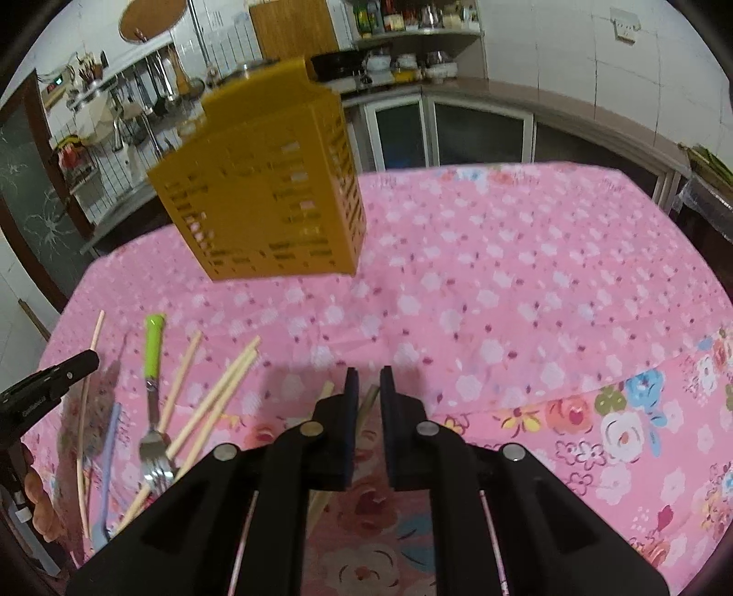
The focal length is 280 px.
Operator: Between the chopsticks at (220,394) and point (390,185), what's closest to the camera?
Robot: chopsticks at (220,394)
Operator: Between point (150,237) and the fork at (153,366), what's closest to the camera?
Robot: fork at (153,366)
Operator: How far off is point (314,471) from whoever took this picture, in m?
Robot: 0.06
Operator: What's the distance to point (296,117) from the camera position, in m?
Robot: 0.13
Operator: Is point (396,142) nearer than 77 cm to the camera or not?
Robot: no
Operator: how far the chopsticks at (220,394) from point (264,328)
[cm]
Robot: 6
